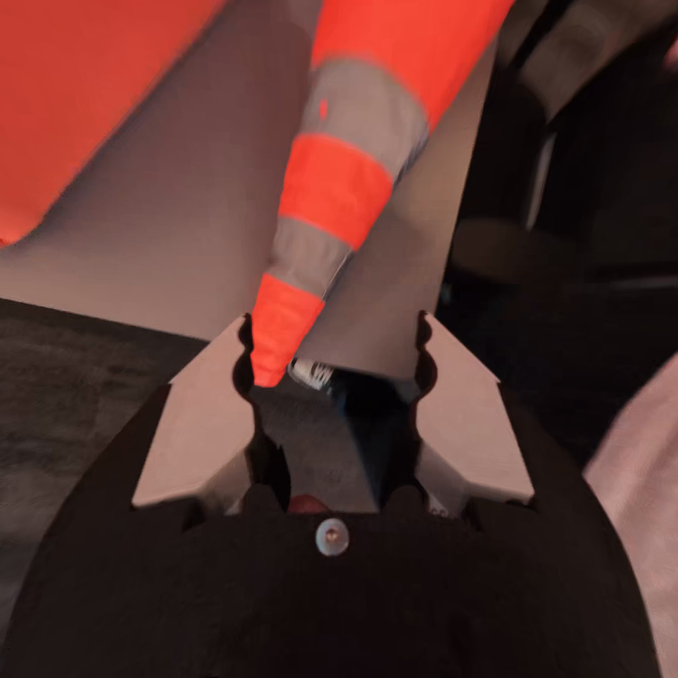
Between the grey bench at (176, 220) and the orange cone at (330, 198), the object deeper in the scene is the grey bench.
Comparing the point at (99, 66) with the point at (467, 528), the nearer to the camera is the point at (467, 528).
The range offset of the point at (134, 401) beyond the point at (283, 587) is 87 cm.
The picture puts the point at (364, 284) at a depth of 35 cm.
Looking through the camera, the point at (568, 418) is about 31 cm away.
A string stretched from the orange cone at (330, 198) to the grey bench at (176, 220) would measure 18 cm.
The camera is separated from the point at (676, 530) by 14 cm.
